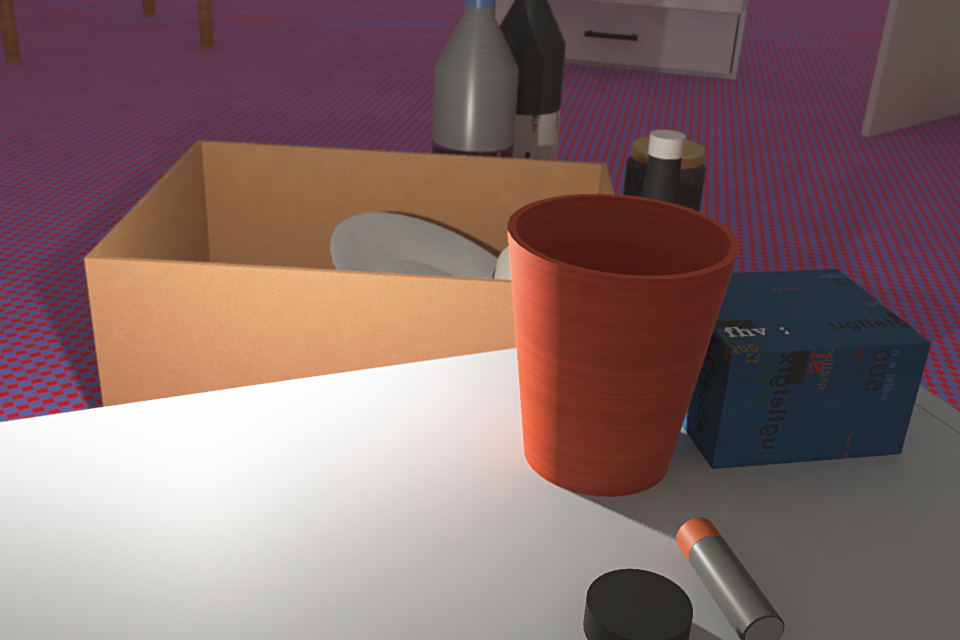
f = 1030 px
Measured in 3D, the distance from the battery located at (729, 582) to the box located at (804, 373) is 103mm.
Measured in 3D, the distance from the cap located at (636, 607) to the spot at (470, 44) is 813mm.
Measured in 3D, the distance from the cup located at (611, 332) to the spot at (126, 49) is 2005mm.
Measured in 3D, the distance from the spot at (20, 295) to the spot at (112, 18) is 1536mm.
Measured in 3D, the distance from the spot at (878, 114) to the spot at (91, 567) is 1708mm.
